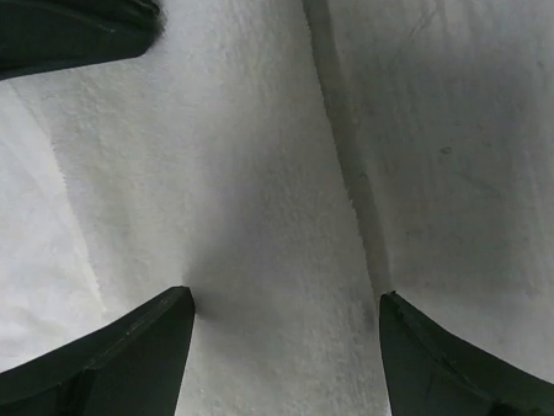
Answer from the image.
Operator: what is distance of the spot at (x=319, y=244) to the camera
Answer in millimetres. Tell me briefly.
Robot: 146 mm or so.
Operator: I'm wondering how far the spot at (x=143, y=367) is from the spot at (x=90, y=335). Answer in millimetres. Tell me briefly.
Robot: Roughly 13 mm in a straight line.
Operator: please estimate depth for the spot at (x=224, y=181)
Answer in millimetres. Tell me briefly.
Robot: It's roughly 145 mm from the lens.
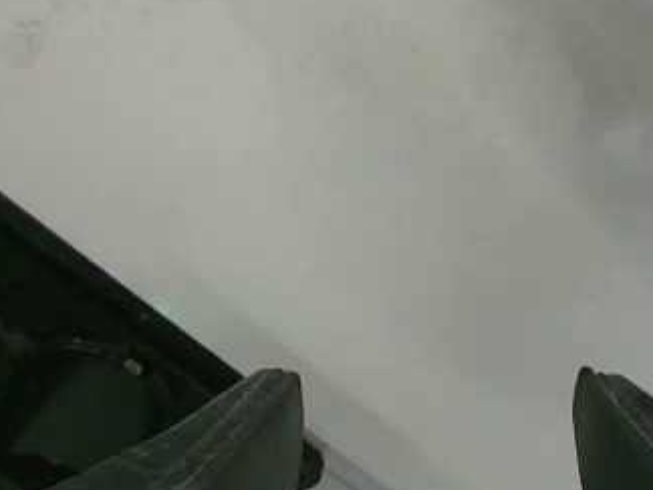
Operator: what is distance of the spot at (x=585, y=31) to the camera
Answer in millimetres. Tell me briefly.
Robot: 213 mm or so.
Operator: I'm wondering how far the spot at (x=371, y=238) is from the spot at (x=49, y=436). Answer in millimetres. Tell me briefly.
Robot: Roughly 126 mm in a straight line.
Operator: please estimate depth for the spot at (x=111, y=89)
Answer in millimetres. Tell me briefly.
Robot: It's roughly 256 mm from the lens.
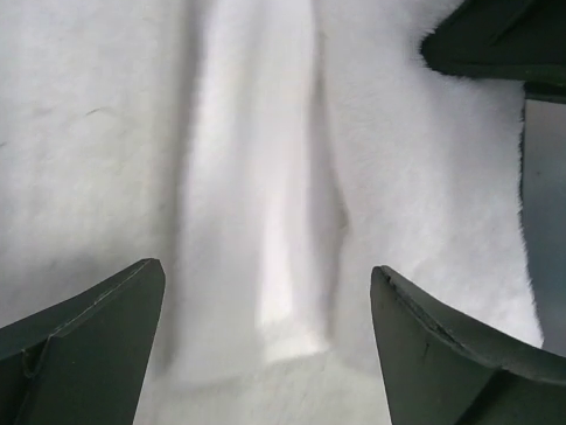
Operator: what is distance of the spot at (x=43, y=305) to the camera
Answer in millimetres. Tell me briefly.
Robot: 149 mm or so.
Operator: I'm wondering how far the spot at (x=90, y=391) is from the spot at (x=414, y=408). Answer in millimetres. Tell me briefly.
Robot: Roughly 71 mm in a straight line.
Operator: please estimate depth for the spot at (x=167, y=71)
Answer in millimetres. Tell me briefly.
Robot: It's roughly 182 mm from the lens.
